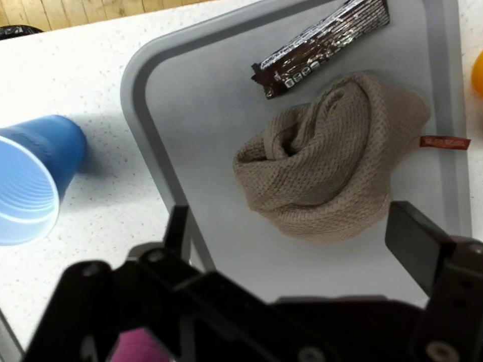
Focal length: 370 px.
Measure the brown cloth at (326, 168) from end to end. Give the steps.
Physical size ≈ 18.5 cm
Endpoints: (252, 209), (429, 113)
Size in the image = √((429 - 252)² + (209 - 113)²) = 201 px
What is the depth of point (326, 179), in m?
0.30
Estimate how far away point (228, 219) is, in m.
0.41
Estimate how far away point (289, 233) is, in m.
0.36
